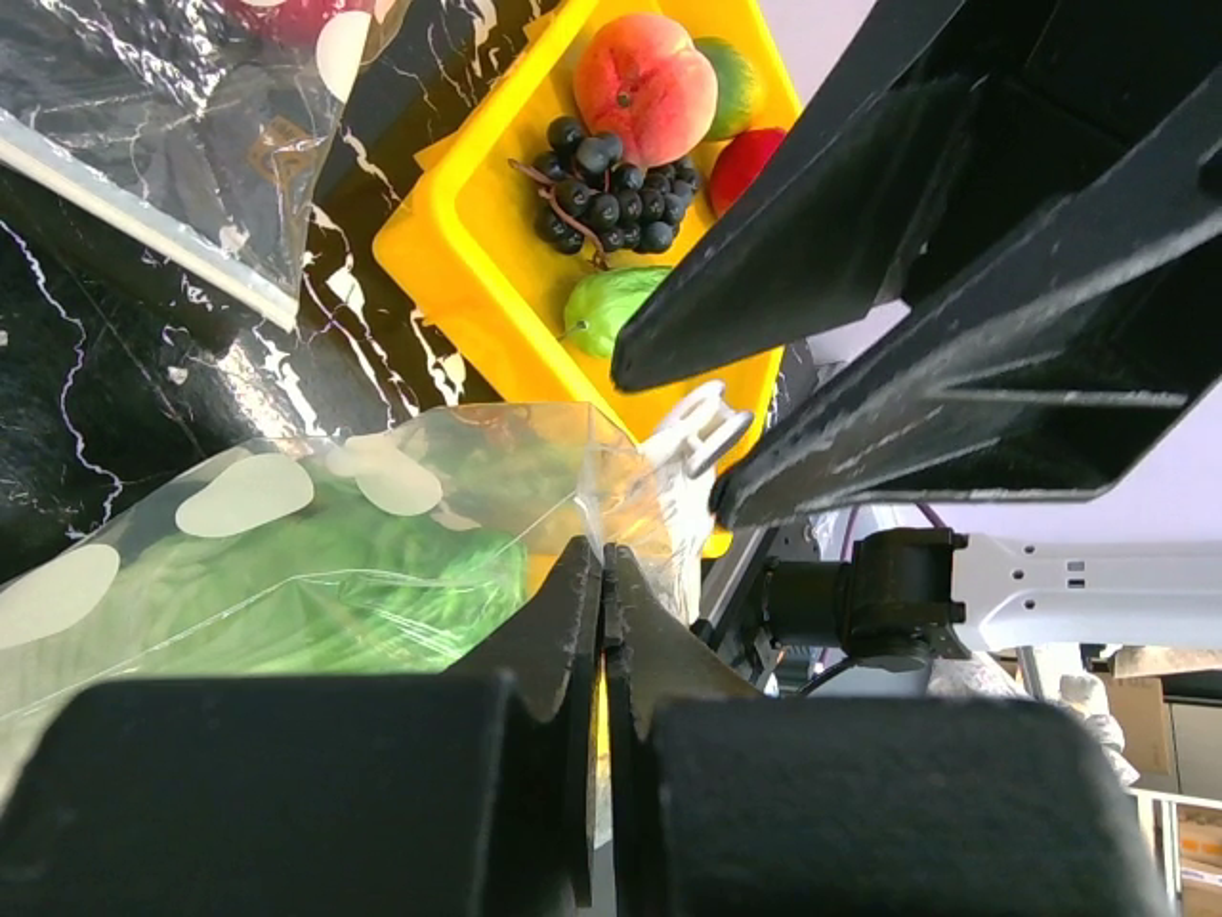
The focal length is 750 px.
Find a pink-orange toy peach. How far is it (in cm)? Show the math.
Pixel: (646, 85)
Edges: (592, 37), (698, 142)
Size in the image = sqrt((698 - 592)^2 + (142 - 37)^2) = 149 px
Real size: about 8.0 cm
Depth = focal length * real size / size in the image = 750 * 8.0 / 149 = 40.3 cm
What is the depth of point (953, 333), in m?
0.10
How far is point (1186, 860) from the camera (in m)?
3.31
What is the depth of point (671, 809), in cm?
3.2
